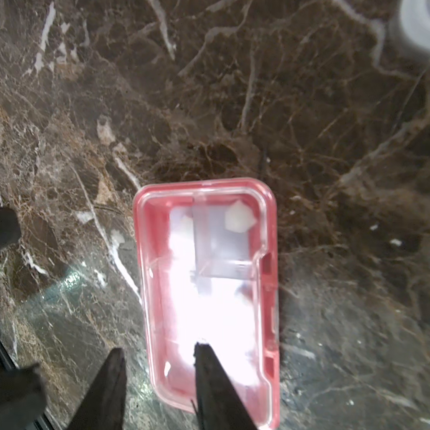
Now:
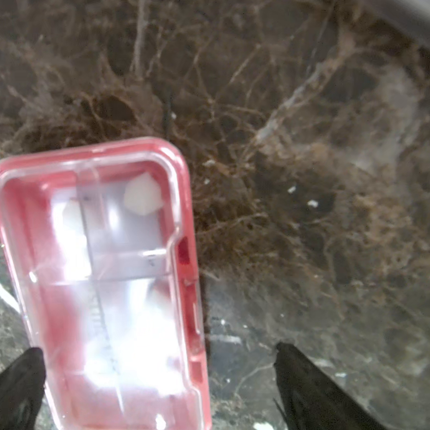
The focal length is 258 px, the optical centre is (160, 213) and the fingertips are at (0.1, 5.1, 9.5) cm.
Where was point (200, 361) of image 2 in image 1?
[273, 357]
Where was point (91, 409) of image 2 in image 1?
[180, 375]
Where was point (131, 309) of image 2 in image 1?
[221, 301]
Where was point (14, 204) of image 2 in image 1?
[148, 214]
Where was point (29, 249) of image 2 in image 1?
[152, 246]
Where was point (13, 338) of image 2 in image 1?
[128, 311]
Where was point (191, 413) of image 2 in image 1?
[261, 402]
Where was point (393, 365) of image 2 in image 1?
out of view
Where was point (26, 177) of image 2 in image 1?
[159, 197]
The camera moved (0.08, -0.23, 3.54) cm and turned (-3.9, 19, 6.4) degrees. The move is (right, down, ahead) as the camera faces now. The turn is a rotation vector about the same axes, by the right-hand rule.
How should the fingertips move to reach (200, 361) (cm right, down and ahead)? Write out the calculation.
In image 1: (273, 357)
Lens distortion: small
With the camera's turn undone = (273, 357) rotated by (3.9, -19, -6.4) degrees = (191, 316)
Parallax in y = 316 − 361 = -45 px
Pixels from centre = 316 − 213 = 103 px
Depth = (focal length × move down − pixels from centre × move ahead) / parallax = (258 × (-0.23) − 103 × 3.54) / (-45) = (-59.34 − 364.62) / (-45) = -423.96 / (-45) = 9.4 cm
Right of the camera ≈ 1.4 cm
Down from the camera ≈ 5.0 cm
Offset = (right, down, depth) − fingertips = (1.4, 5.0, 9.4) − (0.1, 5.1, 9.5) = (1.3, -0.1, -0.1) cm
Between the fingers? yes
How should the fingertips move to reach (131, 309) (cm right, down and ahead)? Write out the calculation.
In image 1: (221, 301)
Lens distortion: small, but non-square pixels can throw off triangulation
Depth ≈ 10.8 cm
Right of the camera ≈ -1.2 cm
Down from the camera ≈ 3.8 cm
Offset = (right, down, depth) − fingertips = (-1.2, 3.8, 10.8) − (0.1, 5.1, 9.5) = (-1.3, -1.3, 1.3) cm
Between the fingers? no
